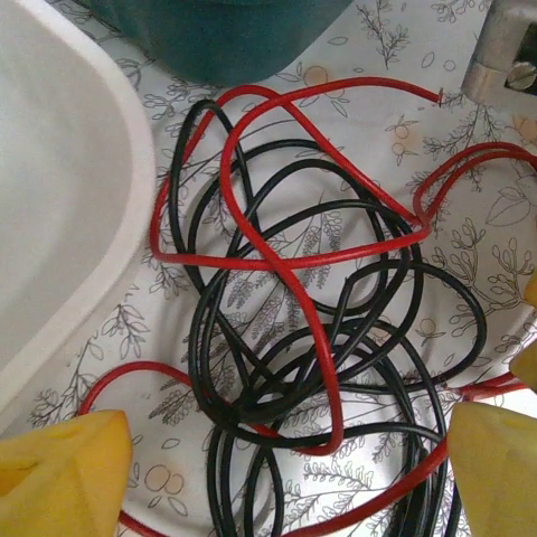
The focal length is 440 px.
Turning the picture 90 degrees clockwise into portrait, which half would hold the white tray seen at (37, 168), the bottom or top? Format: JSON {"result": "top"}
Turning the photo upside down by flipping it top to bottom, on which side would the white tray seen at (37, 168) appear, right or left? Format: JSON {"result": "left"}
